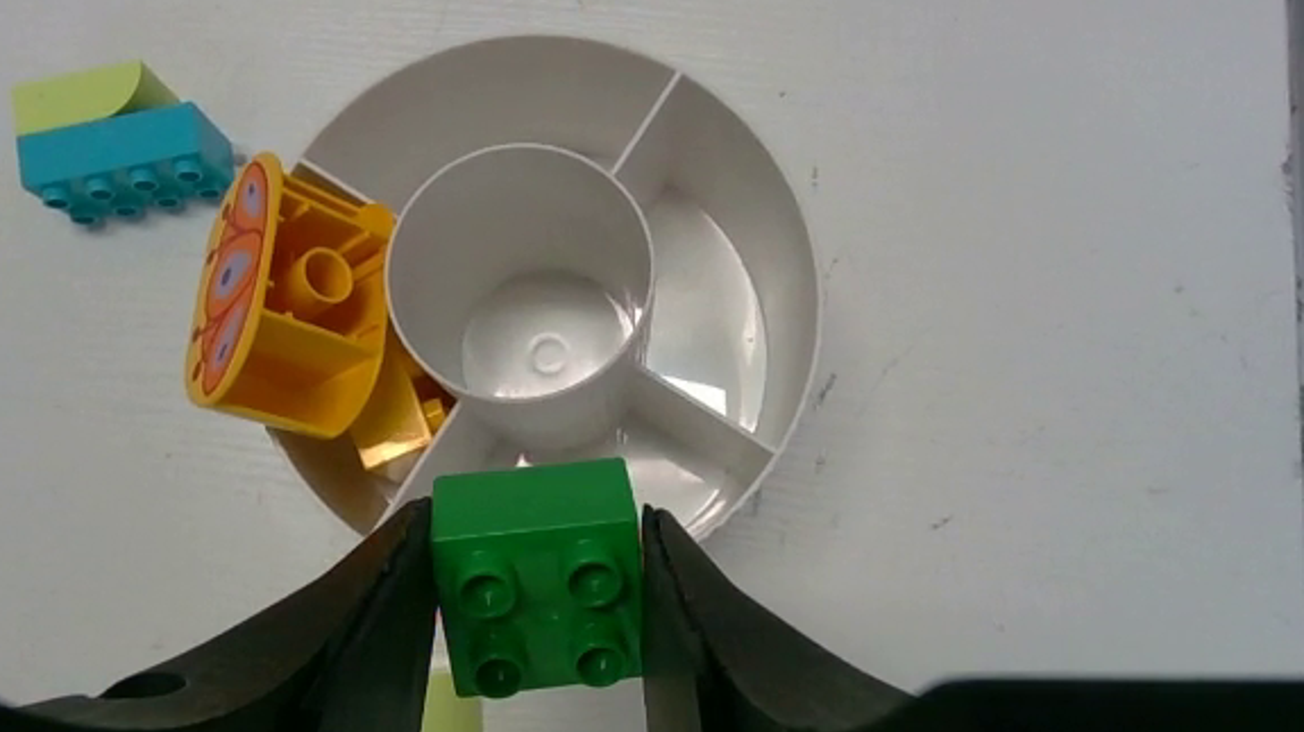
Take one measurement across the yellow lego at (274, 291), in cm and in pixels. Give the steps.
Physical size ≈ 4.5 cm
Opposite edges: (203, 277), (385, 314)
Apparent size = √((385 − 203)² + (314 − 277)²) = 186 px
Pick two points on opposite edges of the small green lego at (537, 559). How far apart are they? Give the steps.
Physical size ≈ 3.6 cm
Opposite edges: (527, 467), (552, 685)
Apparent size = √((552 − 527)² + (685 − 467)²) = 219 px
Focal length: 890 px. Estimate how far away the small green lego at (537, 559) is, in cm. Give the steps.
Depth = focal length × physical size / apparent size = 890 × 3.6 / 219 = 14.6 cm
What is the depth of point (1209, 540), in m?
0.302
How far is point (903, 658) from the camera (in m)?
0.301
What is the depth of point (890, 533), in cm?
30.7
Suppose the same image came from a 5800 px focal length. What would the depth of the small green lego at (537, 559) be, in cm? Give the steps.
Depth = focal length × physical size / apparent size = 5800 × 3.6 / 219 = 95.3 cm
